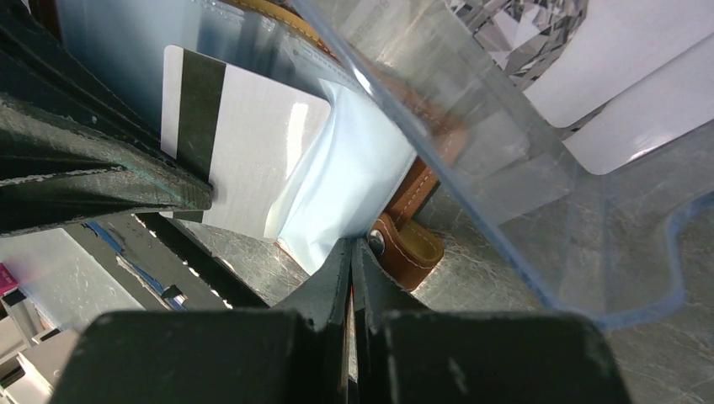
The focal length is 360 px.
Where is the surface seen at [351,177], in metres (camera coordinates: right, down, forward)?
(-0.001, -0.009, 0.129)

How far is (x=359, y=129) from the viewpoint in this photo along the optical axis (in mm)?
118

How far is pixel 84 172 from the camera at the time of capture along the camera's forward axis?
12.5 centimetres

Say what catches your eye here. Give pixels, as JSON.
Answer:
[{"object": "clear plastic tray", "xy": [522, 168]}]

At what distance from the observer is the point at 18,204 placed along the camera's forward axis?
5.04 inches

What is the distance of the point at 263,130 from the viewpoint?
132 millimetres

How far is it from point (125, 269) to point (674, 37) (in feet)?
1.179

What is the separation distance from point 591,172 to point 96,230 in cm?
35.0

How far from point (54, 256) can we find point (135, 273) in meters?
0.195

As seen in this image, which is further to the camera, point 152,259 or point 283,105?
point 152,259

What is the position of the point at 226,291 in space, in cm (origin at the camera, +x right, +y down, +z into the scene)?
(-8.6, 5.9, 24.2)

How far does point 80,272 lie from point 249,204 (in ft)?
1.125

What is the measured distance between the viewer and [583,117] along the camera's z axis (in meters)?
0.077

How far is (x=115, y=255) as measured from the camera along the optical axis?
30.4 centimetres

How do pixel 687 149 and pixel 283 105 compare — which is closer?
pixel 687 149

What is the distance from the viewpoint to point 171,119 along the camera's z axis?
0.131m

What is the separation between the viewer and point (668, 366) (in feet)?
0.367

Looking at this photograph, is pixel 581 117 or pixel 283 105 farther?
pixel 283 105
